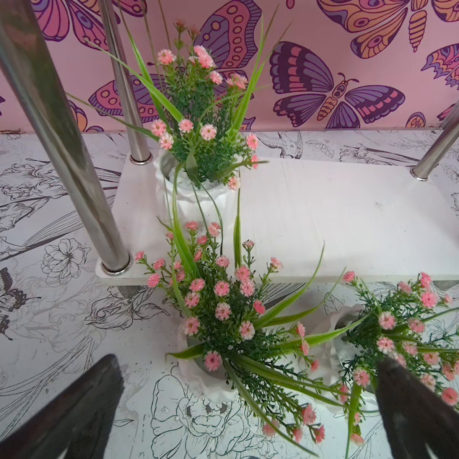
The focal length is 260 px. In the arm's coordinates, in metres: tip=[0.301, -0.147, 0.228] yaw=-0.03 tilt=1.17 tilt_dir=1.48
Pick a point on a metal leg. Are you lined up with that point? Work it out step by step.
Metal leg: pixel (5, 20)
Where the gripper would land if it went straight down: (215, 423)
Offset right in the image ≈ -0.117 m
Offset up in the image ≈ 0.114 m
Image right, in the arm's axes = (cos(yaw), sin(yaw)) = (cos(-0.03), sin(-0.03)) = (1.000, -0.030)
Image up, in the arm's axes = (-sin(yaw), cos(yaw)) = (0.030, 1.000)
Move = offset right × image right + offset up × image up = -0.117 × (1.000, -0.030) + 0.114 × (0.030, 1.000) = (-0.114, 0.118) m
New position = tip + move = (0.301, -0.147) + (-0.114, 0.118) = (0.187, -0.029) m
Length of the move = √((-0.114)² + 0.118²) = 0.164 m
Lined up (within 0.02 m)? 0.164 ≥ 0.02, so no
